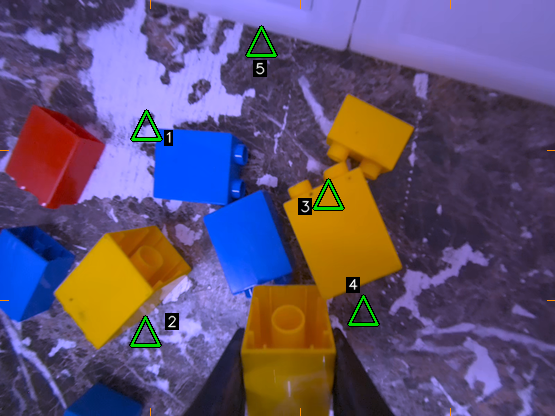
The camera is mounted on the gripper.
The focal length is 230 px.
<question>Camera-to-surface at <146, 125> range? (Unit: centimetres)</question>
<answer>The depth is 13 cm.</answer>
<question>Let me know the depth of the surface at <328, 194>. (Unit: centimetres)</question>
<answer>9 cm.</answer>
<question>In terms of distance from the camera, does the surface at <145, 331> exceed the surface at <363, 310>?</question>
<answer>Yes.</answer>
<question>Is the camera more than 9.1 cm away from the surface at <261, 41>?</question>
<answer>Yes.</answer>
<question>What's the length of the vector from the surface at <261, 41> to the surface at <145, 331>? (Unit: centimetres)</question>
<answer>approx 16 cm</answer>
